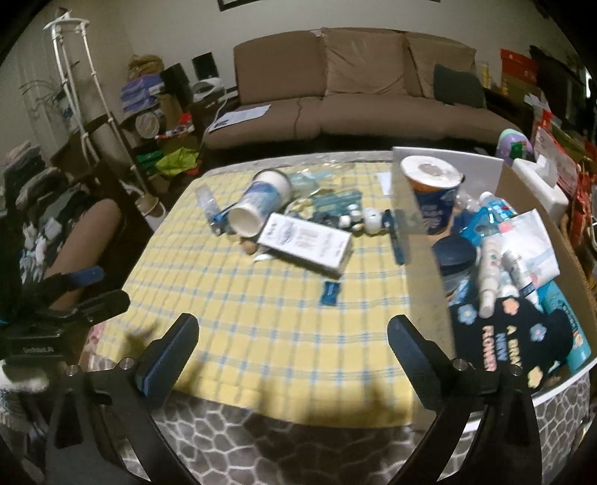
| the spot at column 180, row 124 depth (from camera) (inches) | 49.7 |
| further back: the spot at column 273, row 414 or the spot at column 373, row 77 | spot at column 373, row 77 |
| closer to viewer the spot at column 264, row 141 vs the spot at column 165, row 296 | spot at column 165, row 296 |
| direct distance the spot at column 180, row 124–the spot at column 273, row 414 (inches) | 65.0 |
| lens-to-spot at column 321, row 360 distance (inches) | 9.6 |
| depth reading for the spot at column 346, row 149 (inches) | 39.0 |
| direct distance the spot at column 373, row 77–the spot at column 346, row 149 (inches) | 24.4 |
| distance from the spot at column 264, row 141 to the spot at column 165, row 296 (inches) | 35.0 |
